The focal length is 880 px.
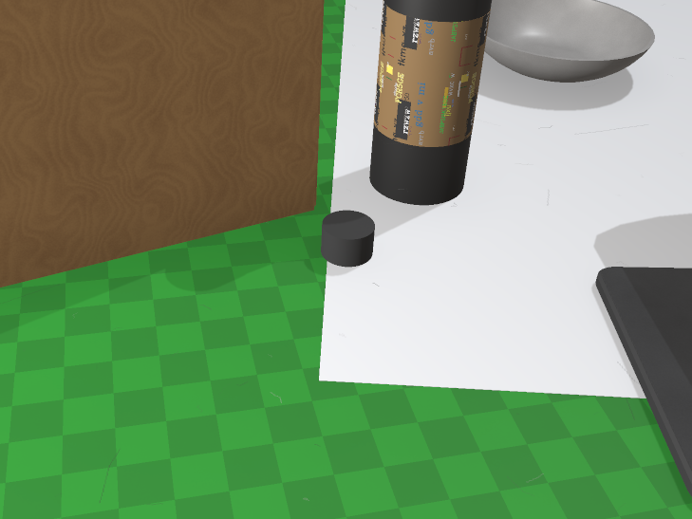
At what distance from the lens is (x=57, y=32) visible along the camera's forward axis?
1.284 feet

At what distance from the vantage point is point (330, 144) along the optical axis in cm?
58.9

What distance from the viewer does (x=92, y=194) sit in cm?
44.4

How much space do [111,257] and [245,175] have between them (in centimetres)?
8.5

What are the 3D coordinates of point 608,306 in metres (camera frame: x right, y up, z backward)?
(0.136, -0.024, -0.452)

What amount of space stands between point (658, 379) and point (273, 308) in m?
0.187

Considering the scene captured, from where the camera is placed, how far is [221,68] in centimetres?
44.1

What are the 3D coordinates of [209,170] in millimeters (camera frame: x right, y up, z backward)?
(-73, 48, -470)

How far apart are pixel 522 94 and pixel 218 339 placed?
356 mm

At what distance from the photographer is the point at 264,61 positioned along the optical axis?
0.451 meters

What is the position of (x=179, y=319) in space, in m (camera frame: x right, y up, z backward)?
(-0.082, -0.030, -0.434)

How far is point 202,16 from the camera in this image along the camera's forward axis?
1.381ft

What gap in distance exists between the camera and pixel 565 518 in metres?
0.348

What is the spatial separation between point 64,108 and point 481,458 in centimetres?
24.9

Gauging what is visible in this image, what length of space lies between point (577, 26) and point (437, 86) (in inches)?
12.66

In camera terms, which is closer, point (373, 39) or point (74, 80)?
point (74, 80)

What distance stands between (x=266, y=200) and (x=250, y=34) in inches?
3.95

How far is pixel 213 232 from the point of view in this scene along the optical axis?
494 millimetres

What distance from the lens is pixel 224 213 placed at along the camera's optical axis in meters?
0.491
